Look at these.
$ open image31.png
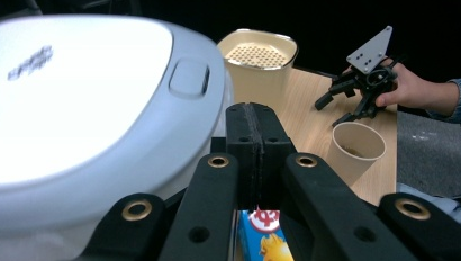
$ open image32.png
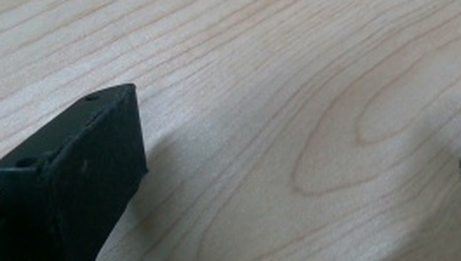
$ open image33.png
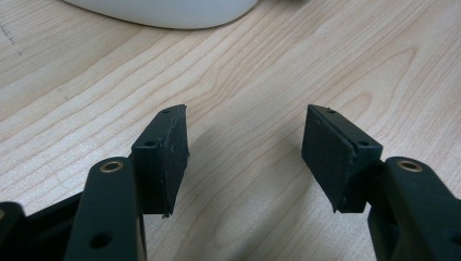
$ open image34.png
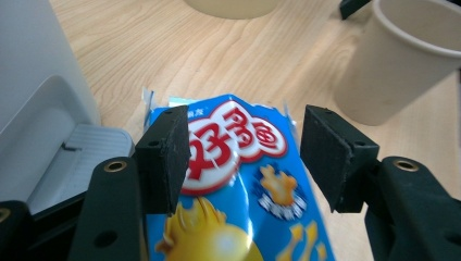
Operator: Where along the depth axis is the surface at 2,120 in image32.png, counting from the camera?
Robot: ~4.4 inches
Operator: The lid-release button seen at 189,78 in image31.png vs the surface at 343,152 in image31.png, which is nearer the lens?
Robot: the lid-release button seen at 189,78 in image31.png
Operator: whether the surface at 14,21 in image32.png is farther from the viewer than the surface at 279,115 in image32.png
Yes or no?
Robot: yes
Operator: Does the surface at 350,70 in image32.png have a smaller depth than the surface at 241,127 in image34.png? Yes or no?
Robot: yes
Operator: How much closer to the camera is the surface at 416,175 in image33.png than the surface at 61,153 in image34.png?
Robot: 2.7 inches
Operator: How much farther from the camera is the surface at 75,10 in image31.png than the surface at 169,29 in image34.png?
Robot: 55.7 inches
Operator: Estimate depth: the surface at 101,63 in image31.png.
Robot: ~6.0 inches
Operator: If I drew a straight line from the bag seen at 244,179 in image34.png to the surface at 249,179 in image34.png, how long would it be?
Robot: ~0.1 inches
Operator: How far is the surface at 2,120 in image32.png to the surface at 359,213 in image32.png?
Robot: ~4.0 inches
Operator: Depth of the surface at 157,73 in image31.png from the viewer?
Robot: ~5.7 inches
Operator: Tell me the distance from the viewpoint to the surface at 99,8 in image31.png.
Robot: ~67.4 inches
